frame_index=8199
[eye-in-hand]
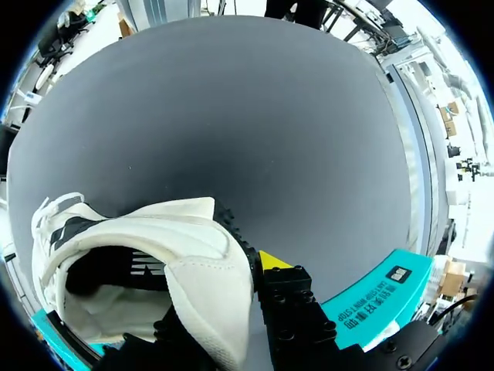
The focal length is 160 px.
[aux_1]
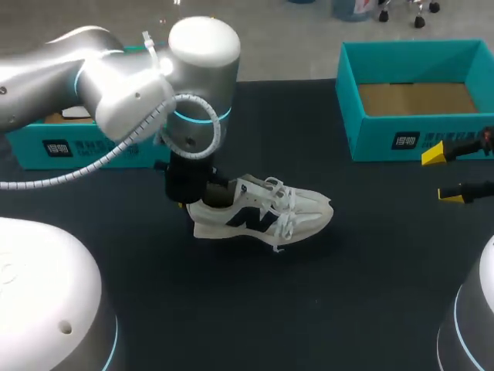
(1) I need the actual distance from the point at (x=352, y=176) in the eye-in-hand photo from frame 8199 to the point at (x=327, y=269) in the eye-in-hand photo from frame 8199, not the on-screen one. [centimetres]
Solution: 16.9
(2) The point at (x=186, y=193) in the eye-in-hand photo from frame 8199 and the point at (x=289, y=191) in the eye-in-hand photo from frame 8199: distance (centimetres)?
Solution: 13.6
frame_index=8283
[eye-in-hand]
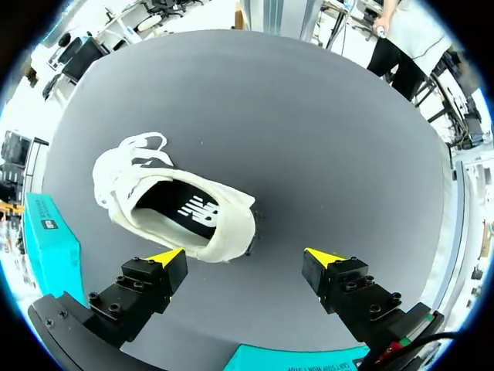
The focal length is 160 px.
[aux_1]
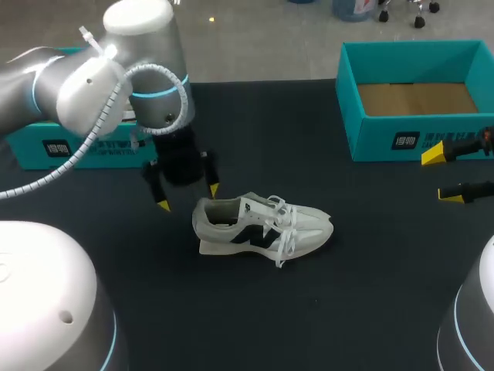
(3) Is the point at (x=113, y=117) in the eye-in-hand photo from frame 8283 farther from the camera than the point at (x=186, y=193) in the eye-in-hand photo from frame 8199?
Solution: yes
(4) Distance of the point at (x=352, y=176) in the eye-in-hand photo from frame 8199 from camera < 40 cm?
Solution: yes
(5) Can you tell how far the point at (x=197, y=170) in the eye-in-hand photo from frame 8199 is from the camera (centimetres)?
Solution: 19.9
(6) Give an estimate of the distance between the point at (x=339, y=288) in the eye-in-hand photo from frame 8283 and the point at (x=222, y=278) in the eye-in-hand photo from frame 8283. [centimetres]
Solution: 18.9
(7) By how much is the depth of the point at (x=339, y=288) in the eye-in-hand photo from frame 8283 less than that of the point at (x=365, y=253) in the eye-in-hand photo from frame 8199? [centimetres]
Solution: 19.4
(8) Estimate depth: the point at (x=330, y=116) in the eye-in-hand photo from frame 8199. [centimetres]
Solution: 24.2
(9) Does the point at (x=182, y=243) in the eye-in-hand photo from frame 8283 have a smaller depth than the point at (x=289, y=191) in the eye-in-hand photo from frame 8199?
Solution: yes
